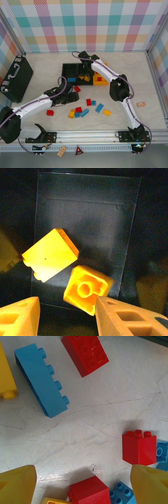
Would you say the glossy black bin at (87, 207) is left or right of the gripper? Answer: right
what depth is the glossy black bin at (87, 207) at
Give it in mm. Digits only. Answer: 135
